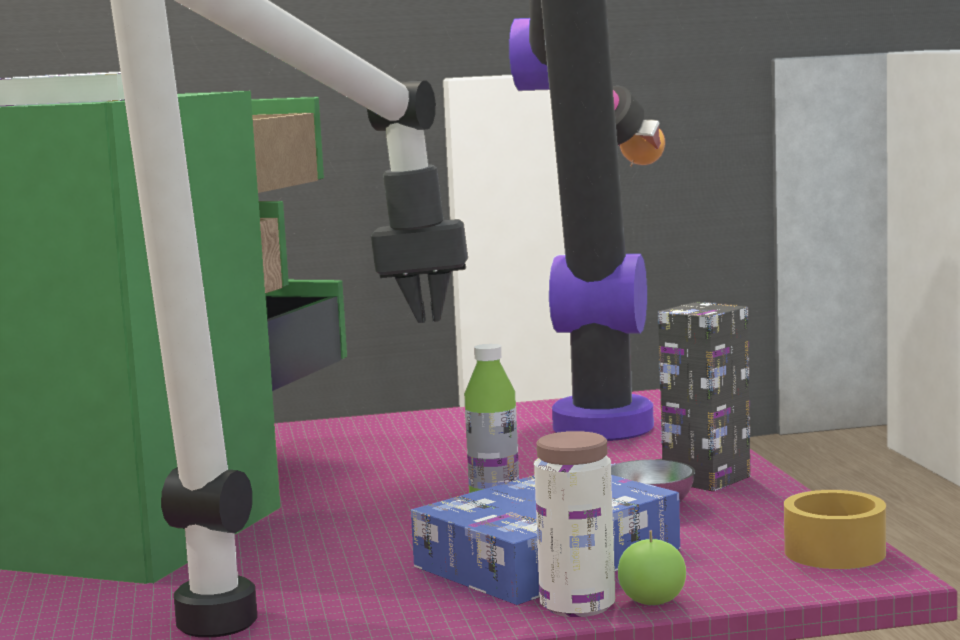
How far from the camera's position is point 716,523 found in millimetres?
1583

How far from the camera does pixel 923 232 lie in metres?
3.89

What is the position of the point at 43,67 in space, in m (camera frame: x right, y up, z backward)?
(-1.043, 0.604, -3.698)

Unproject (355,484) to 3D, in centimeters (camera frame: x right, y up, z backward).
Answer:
(-14.4, -19.0, -178.9)

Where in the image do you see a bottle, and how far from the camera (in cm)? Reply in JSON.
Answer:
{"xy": [490, 422], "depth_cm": 167.6}

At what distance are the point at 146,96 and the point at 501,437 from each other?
614 mm

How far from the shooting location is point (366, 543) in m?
1.57

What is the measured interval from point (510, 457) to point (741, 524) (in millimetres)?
266

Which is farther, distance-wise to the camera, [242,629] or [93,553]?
[93,553]

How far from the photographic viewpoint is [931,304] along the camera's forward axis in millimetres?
3876

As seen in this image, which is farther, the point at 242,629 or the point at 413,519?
the point at 413,519

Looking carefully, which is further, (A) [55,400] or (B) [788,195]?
(B) [788,195]

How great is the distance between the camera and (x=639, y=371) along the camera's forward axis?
13.949ft

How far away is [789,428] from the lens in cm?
437.9

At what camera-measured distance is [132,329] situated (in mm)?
1441

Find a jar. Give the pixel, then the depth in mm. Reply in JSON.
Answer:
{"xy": [574, 524], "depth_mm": 1322}

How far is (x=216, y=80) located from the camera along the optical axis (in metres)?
3.81

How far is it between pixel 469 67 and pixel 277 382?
2369mm

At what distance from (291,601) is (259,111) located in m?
0.66
